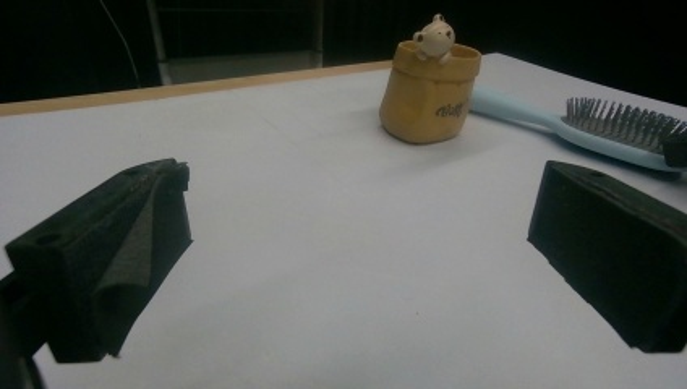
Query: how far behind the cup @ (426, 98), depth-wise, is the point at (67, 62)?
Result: approximately 93.1 cm
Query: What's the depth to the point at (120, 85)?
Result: approximately 142.2 cm
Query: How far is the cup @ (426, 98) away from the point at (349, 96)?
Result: approximately 14.3 cm
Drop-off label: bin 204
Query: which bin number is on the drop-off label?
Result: The label says bin 204.
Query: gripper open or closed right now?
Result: The gripper is open.
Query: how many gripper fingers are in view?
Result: Two fingers
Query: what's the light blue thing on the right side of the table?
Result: It's a hairbrush.
